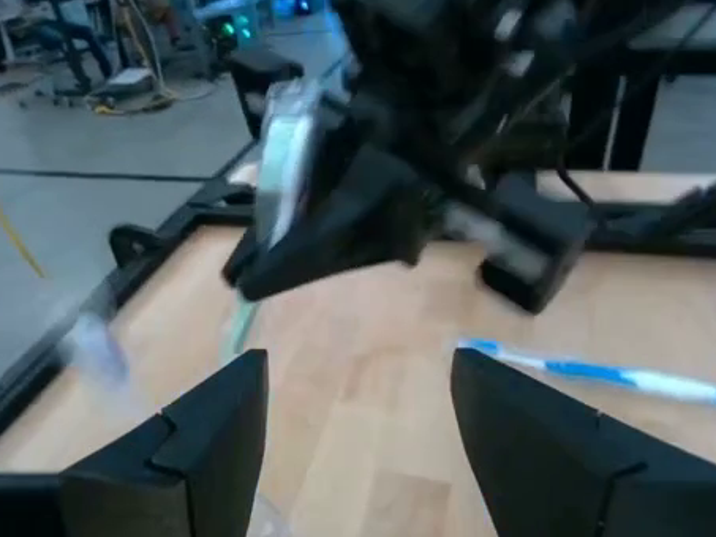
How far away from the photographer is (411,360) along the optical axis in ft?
1.380

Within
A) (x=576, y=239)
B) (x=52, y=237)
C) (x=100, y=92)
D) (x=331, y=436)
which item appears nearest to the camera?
(x=576, y=239)

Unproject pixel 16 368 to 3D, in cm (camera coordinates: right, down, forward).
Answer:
(-29.9, 8.8, 41.8)

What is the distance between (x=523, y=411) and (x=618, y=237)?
489mm

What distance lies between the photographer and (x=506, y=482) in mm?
85

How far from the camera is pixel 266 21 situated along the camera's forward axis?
540.3 cm

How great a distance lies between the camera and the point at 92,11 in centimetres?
416.7

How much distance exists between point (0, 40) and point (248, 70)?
5.523 meters

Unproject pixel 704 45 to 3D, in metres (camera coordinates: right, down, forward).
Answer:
(0.539, -0.350, 0.853)

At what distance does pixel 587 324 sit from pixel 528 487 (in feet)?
1.297

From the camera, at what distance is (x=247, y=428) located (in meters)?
0.083

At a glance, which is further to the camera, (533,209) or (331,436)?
(331,436)

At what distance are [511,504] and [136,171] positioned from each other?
3.241m

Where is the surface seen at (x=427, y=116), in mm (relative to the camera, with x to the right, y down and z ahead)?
(27, -61, 210)

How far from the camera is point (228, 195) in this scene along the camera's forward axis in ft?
2.133

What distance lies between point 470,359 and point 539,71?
0.185 m

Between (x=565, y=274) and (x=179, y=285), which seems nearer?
(x=565, y=274)

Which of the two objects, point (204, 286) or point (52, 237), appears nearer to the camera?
point (204, 286)

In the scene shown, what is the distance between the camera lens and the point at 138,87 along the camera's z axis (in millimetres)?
4121

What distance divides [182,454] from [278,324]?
410mm

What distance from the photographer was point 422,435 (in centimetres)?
36.1

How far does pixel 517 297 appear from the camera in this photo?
8.50 inches

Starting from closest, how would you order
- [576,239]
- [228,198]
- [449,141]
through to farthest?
[576,239] → [449,141] → [228,198]
